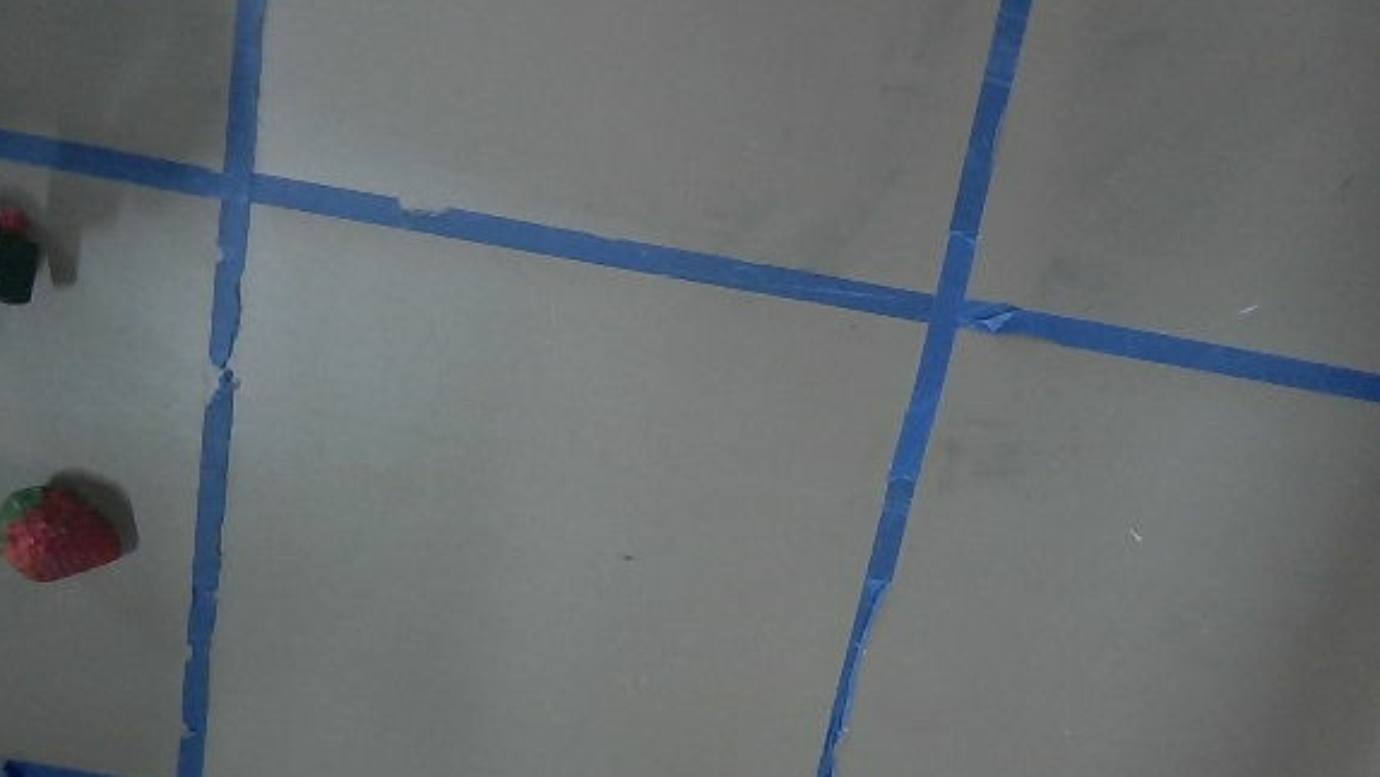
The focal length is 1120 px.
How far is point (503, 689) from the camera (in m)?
0.419
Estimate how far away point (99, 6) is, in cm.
35.6
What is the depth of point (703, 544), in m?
0.404
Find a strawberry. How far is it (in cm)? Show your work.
Pixel: (51, 535)
Edges: (42, 486), (68, 577)
Size in pixels = sqrt((68 - 42)**2 + (577 - 486)**2) = 95 px
True size ~ 3.2 cm
Distance = focal length * true size / size in pixels = 1120 * 3.2 / 95 = 37.7 cm
